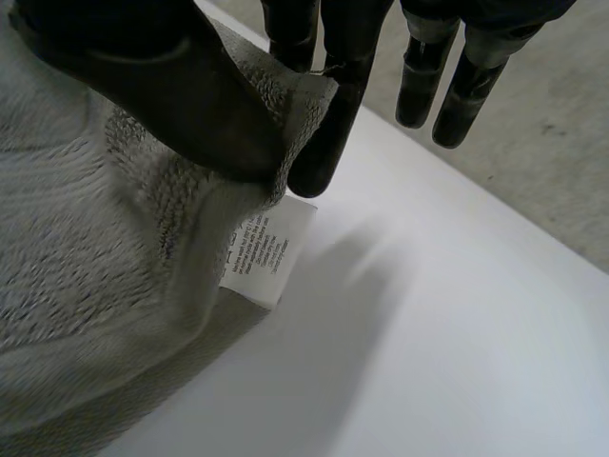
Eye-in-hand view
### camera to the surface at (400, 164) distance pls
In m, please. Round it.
0.43 m

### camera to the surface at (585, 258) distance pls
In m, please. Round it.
0.49 m

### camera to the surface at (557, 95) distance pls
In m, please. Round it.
0.46 m

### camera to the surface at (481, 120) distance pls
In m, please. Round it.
0.51 m

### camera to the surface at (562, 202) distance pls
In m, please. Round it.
0.49 m

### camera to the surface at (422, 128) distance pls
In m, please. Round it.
0.55 m

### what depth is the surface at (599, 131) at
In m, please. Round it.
0.45 m

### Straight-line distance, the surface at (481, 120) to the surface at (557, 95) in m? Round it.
0.09 m

